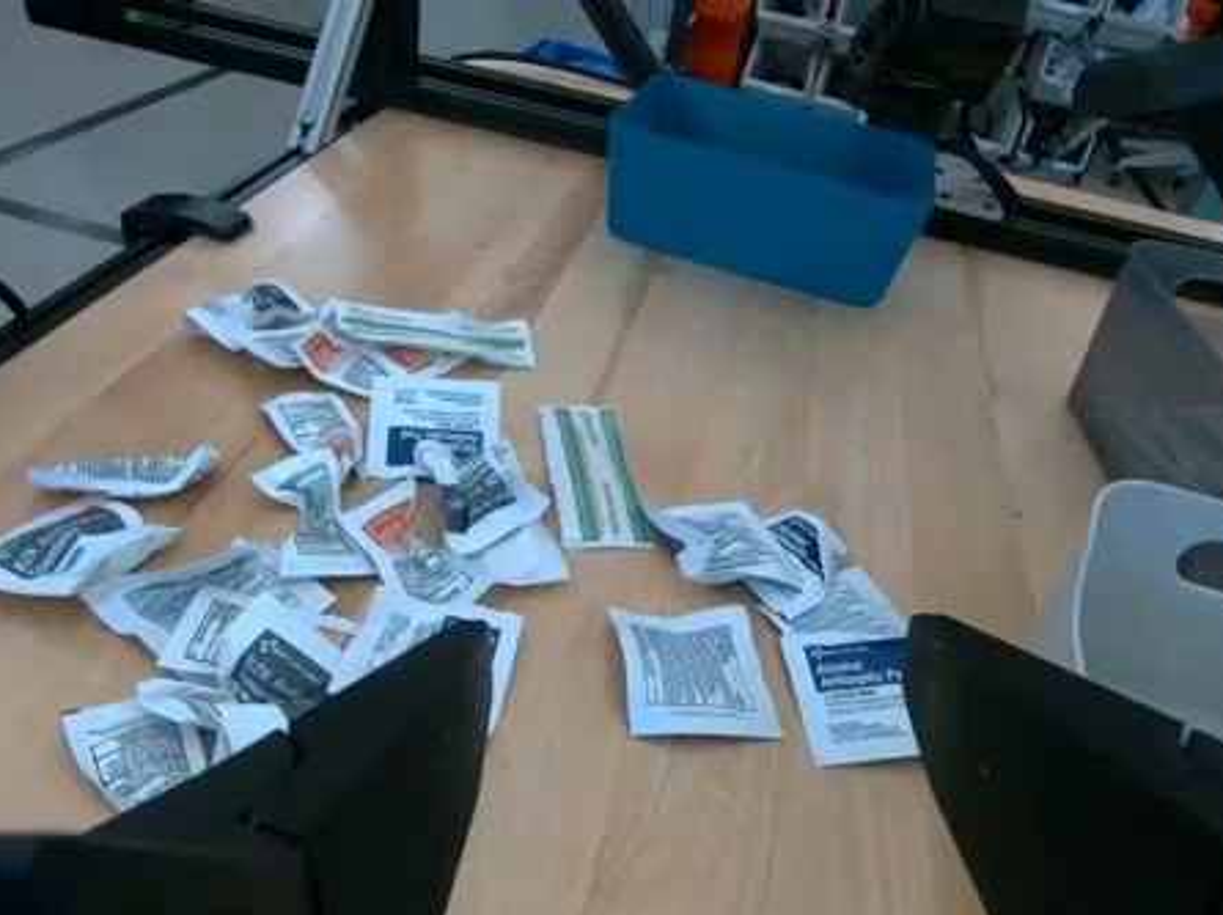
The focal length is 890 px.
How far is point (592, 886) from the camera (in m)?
0.230
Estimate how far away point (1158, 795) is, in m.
0.063
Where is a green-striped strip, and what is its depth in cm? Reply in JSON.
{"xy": [564, 416], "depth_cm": 38.4}
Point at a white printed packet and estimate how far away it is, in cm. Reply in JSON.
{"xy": [845, 669], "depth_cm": 29.6}
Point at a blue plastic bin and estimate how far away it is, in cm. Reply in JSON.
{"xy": [765, 190], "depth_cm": 48.3}
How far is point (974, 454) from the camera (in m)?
0.416
